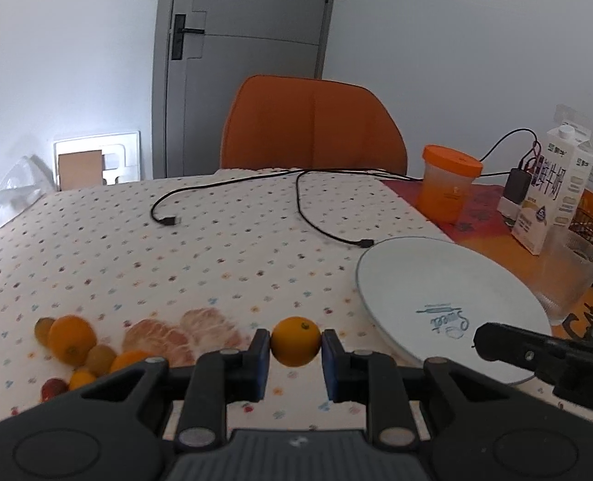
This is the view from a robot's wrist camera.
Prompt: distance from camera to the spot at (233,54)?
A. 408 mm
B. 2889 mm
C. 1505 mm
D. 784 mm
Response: C. 1505 mm

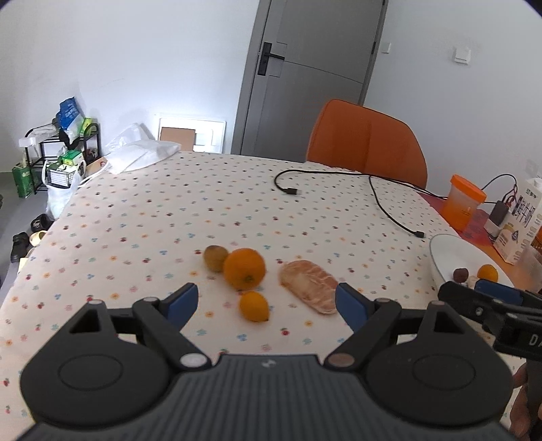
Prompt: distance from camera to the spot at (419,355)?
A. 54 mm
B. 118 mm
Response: A. 54 mm

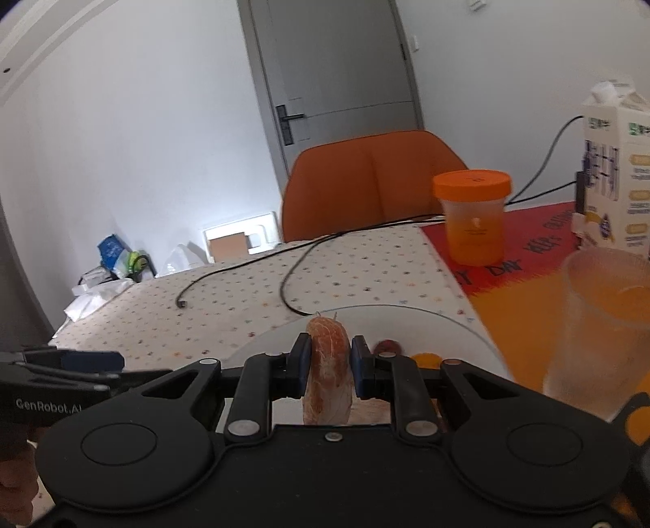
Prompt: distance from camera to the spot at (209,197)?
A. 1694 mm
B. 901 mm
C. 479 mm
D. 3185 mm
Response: A. 1694 mm

